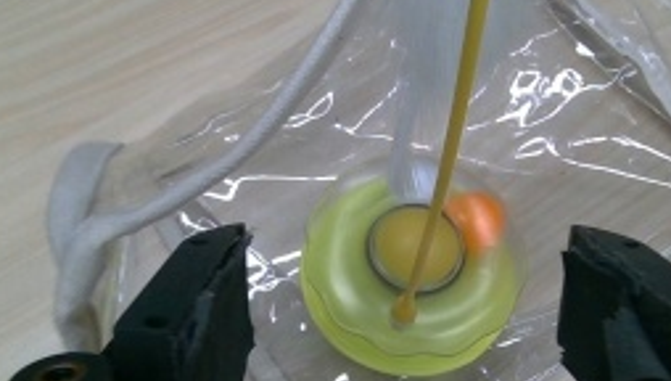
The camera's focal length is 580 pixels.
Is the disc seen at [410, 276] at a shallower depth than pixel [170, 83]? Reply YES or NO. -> YES
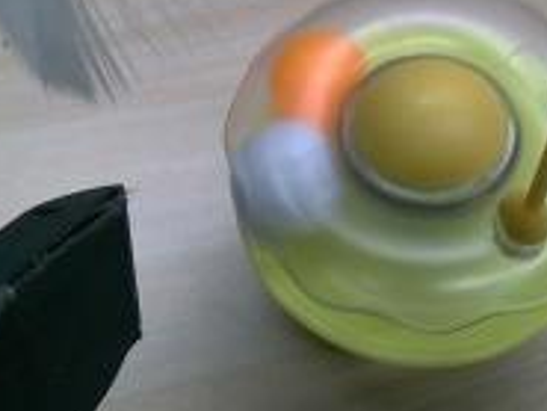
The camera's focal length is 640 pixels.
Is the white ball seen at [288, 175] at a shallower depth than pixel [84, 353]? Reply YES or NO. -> NO
